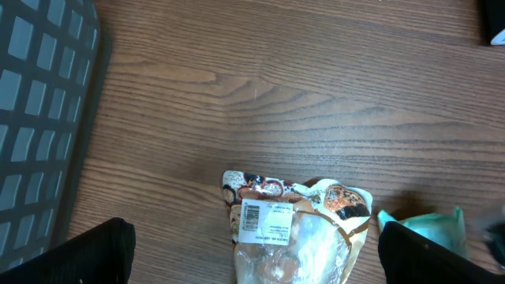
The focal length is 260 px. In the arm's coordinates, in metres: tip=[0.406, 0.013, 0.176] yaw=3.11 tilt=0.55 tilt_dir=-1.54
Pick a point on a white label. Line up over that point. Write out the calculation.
White label: pixel (265, 216)
Going straight down, the gripper lands at: (259, 191)
Gap right in the picture ≈ 0.006 m
Gap up in the picture ≈ -0.022 m
Picture right, in the arm's axes = (cos(yaw), sin(yaw)) = (cos(3.11), sin(3.11)) = (-1.000, 0.032)
Picture up, in the arm's axes = (-sin(yaw), cos(yaw)) = (-0.032, -1.000)
Move = gap right × picture right + gap up × picture up = 0.006 × (-1.000, 0.032) + (-0.022) × (-0.032, -1.000) = (-0.005, 0.022) m
Goal = tip + move = (0.406, 0.013) + (-0.005, 0.022) = (0.401, 0.035) m
Distance to move = √((-0.005)² + 0.022²) = 0.023 m
Lined up already (within 0.02 m)? 0.023 ≥ 0.02, so no
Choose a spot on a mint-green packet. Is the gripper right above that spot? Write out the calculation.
Mint-green packet: pixel (439, 227)
Going straight down, the gripper lands at: (259, 191)
Gap right in the picture ≈ 0.167 m
Gap up in the picture ≈ -0.031 m
Picture right, in the arm's axes = (cos(yaw), sin(yaw)) = (cos(3.11), sin(3.11)) = (-1.000, 0.032)
Picture up, in the arm's axes = (-sin(yaw), cos(yaw)) = (-0.032, -1.000)
Move = gap right × picture right + gap up × picture up = 0.167 × (-1.000, 0.032) + (-0.031) × (-0.032, -1.000) = (-0.166, 0.036) m
Goal = tip + move = (0.406, 0.013) + (-0.166, 0.036) = (0.240, 0.049) m
Distance to move = √((-0.166)² + 0.036²) = 0.170 m
Lined up (within 0.02 m)? 0.170 ≥ 0.02, so no
